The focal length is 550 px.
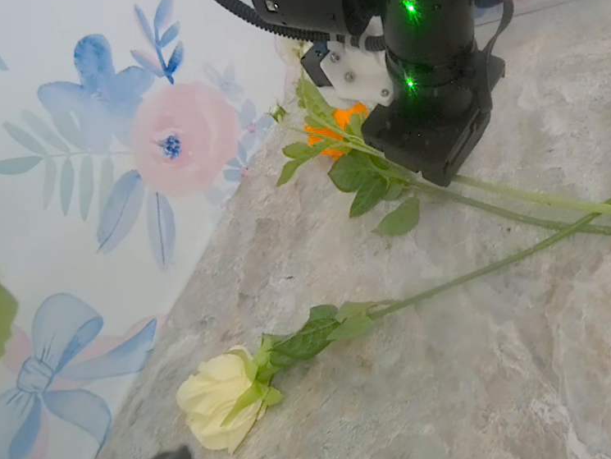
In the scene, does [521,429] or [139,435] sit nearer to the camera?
[521,429]

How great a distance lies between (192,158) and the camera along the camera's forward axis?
0.736m

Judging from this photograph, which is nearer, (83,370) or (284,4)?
(284,4)

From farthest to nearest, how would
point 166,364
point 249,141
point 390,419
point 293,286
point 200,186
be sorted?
point 249,141
point 200,186
point 166,364
point 293,286
point 390,419

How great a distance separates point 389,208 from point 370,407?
178 millimetres

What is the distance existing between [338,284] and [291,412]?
10.7 cm

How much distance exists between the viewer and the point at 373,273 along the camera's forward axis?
0.508 meters

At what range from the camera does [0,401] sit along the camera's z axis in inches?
24.03

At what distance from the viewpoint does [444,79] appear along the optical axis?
1.071 feet

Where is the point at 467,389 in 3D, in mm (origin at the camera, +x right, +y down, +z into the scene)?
(116, 106, 389)

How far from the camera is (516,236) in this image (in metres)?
0.422

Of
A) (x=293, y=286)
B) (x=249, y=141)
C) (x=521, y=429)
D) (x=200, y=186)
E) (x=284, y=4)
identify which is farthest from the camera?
(x=249, y=141)

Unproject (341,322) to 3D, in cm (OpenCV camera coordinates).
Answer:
(3.5, 7.0, 47.3)

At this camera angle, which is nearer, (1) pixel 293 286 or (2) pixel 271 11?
(2) pixel 271 11

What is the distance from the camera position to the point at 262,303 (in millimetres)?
588

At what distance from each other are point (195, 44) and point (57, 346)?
1.144ft

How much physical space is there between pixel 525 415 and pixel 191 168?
50.5 cm

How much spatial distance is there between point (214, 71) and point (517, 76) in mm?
405

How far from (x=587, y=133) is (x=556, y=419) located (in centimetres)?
22.1

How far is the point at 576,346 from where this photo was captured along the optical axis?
34.7 centimetres

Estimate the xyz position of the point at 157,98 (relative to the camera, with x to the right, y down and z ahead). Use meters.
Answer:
(-0.163, -0.147, 0.707)

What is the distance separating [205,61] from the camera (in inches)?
29.39

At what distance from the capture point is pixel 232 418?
0.501 metres
